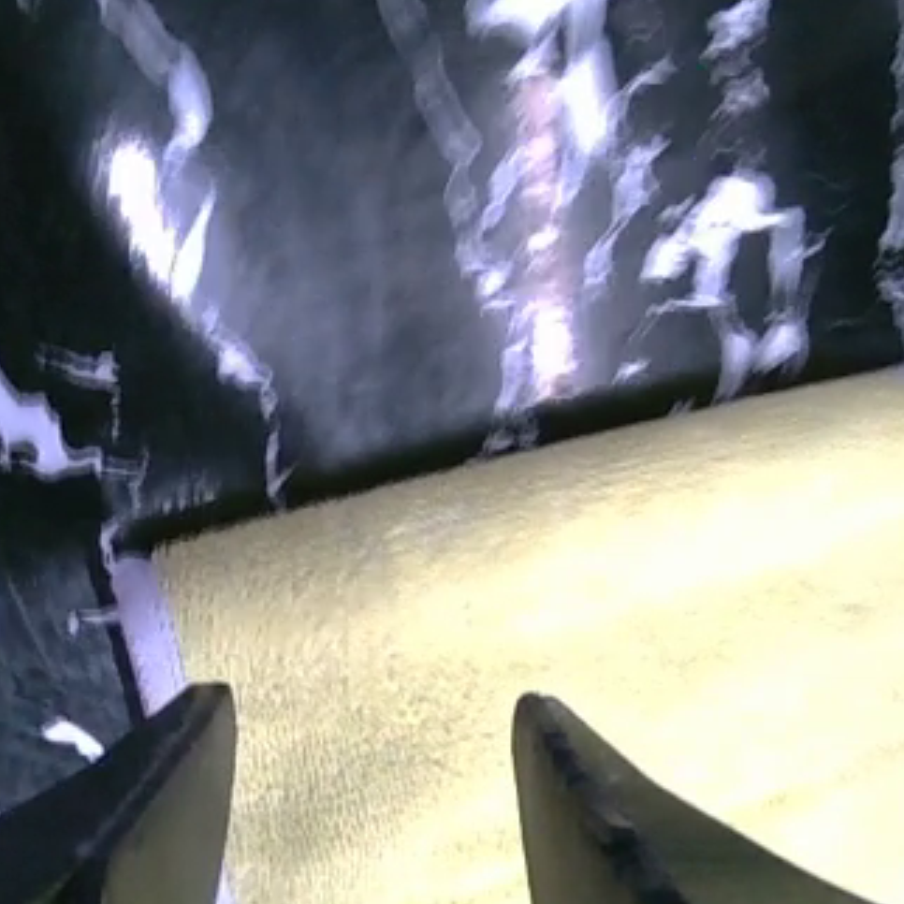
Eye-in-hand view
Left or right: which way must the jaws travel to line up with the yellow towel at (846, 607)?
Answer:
right
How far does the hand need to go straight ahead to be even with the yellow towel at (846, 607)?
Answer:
64 mm
